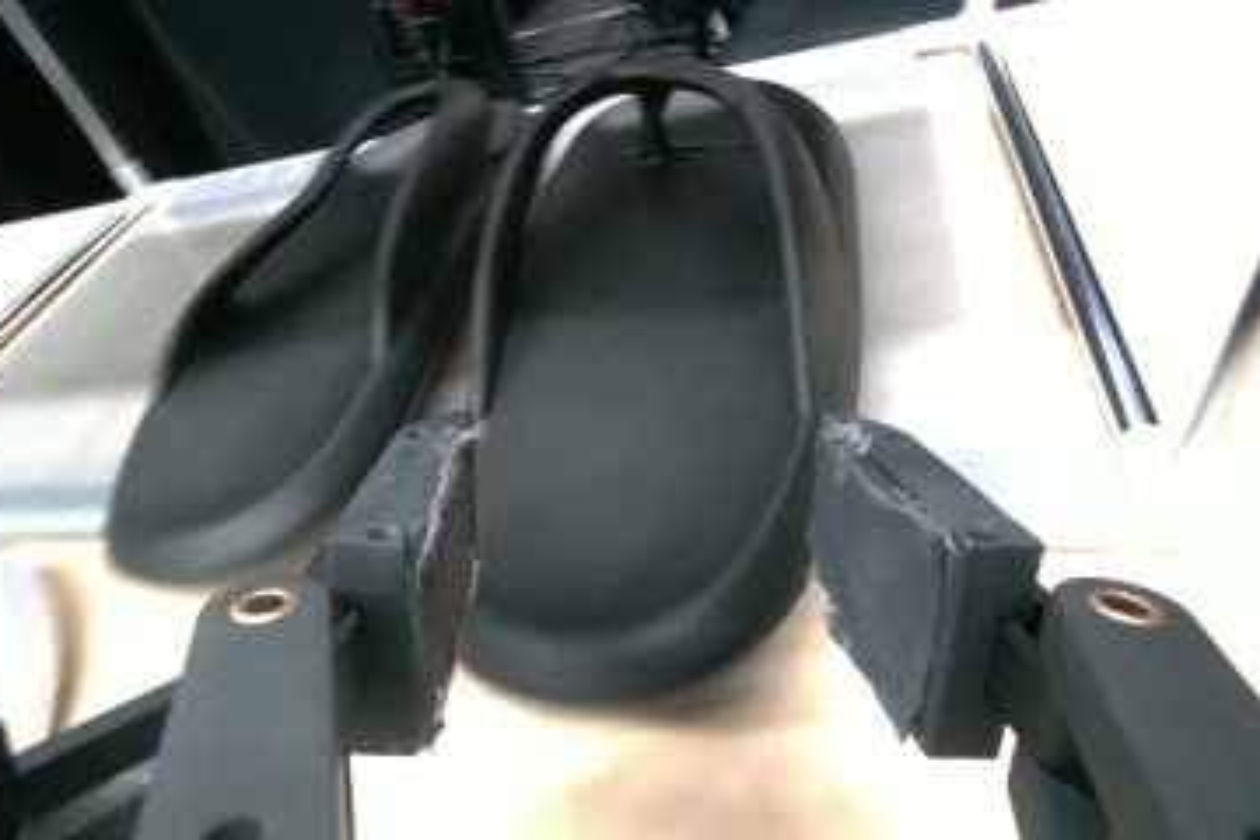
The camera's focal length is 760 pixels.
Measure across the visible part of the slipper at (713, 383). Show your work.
Physical size ~ 9.3 cm
Edges: (478, 376), (856, 388)
Size in the image = sqrt((856 - 478)**2 + (388 - 376)**2) = 378 px
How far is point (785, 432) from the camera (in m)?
0.159
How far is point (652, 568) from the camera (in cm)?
14.3
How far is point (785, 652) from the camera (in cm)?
16.5
